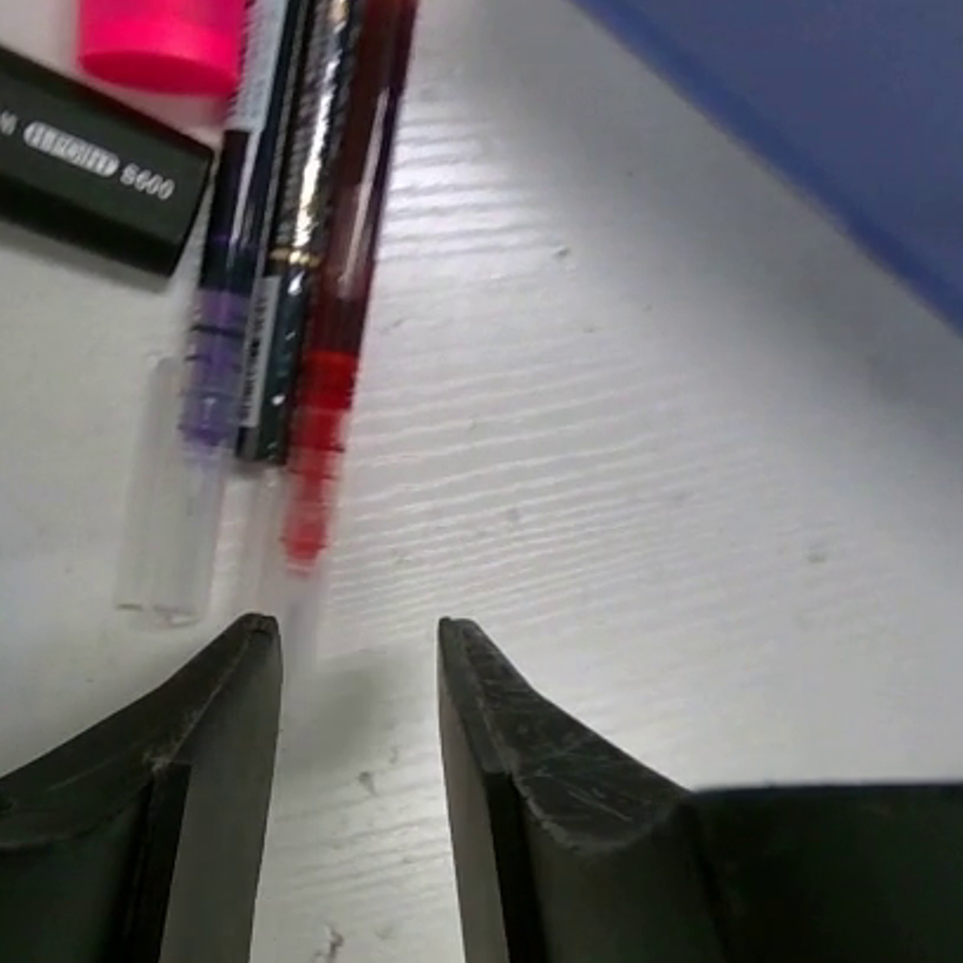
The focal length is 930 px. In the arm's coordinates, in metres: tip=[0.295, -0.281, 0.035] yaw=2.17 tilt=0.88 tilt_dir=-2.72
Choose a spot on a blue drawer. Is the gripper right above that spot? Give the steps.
Blue drawer: pixel (950, 97)
Where the gripper would land: (335, 618)
Gap right in the picture ≈ 0.093 m
Gap up in the picture ≈ 0.085 m
Picture right, in the arm's axes = (cos(yaw), sin(yaw)) = (cos(2.17), sin(2.17)) = (-0.564, 0.826)
Picture up, in the arm's axes = (-sin(yaw), cos(yaw)) = (-0.826, -0.564)
Move = gap right × picture right + gap up × picture up = 0.093 × (-0.564, 0.826) + 0.085 × (-0.826, -0.564) = (-0.123, 0.029) m
Goal = tip + move = (0.295, -0.281) + (-0.123, 0.029) = (0.172, -0.252) m
Length of the move = √((-0.123)² + 0.029²) = 0.126 m
Lined up (within 0.02 m)? 0.126 ≥ 0.02, so no
